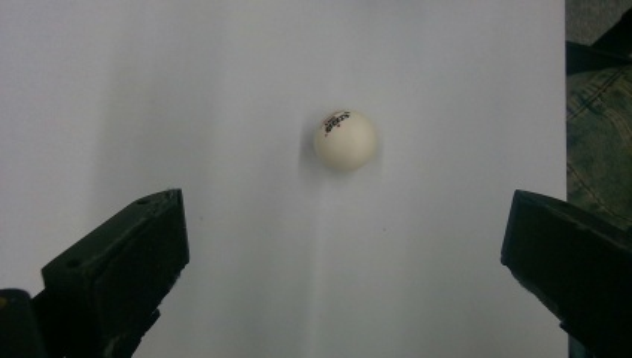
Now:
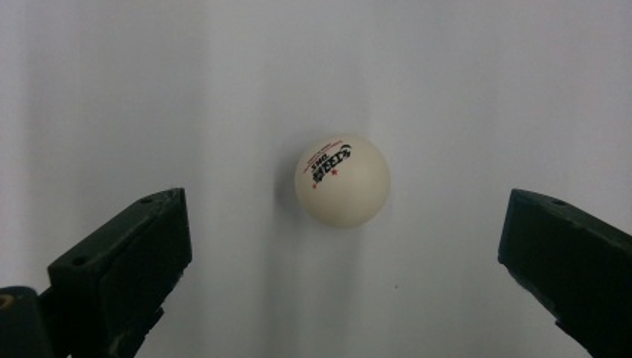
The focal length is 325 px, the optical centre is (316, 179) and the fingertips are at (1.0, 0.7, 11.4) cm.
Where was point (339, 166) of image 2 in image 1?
[342, 122]
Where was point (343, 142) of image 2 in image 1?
[345, 110]
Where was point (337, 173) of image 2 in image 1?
[340, 126]
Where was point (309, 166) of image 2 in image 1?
[323, 124]
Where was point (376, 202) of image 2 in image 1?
[366, 150]
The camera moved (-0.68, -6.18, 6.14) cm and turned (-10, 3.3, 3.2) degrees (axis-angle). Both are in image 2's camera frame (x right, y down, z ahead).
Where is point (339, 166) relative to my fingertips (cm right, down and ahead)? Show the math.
Match in image 1: (342, 122)
Lens distortion: small
With the camera's turn undone = (342, 122) rotated by (10, -3.3, -3.2) degrees = (319, 60)
Disparity in y = 60 - 166 = -106 px
Pixels from centre = 60 - 179 = -119 px
Depth = (focal length * move down - pixels from centre * move ahead) / disparity = (325 * (-6.18) - (-119) * 6.14) / (-106) = (-2008.5 - (-730.66)) / (-106) = -1277.84 / (-106) = 12.1 cm
Right of the camera = (x - centre x) * depth / focal length = (339 - 316) * 12.1 / 325 = 0.9 cm
Down from the camera = (y - centre y) * depth / focal length = (166 - 179) * 12.1 / 325 = -0.5 cm
Offset = (right, down, depth) - fingertips = (0.9, -0.5, 12.1) - (1.0, 0.7, 11.4) = (-0.1, -1.2, 0.7) cm
Between the fingers? maybe
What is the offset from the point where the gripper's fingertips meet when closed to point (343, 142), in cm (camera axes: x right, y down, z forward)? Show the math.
Match in image 1: (345, 110)
Lens distortion: small
With the camera's turn undone = (345, 110) rotated by (10, -3.3, -3.2) degrees = (322, 47)
Disparity in y = 47 - 142 = -95 px
Pixels from centre = 47 - 179 = -132 px
Depth = (focal length * move down - pixels from centre * move ahead) / disparity = (325 * (-6.18) - (-132) * 6.14) / (-95) = (-2008.5 - (-810.48)) / (-95) = -1198.02 / (-95) = 12.6 cm
Right of the camera = (x - centre x) * depth / focal length = (343 - 316) * 12.6 / 325 = 1.0 cm
Down from the camera = (y - centre y) * depth / focal length = (142 - 179) * 12.6 / 325 = -1.4 cm
Offset = (right, down, depth) - fingertips = (1.0, -1.4, 12.6) - (1.0, 0.7, 11.4) = (0.0, -2.1, 1.2) cm
Between the fingers? no
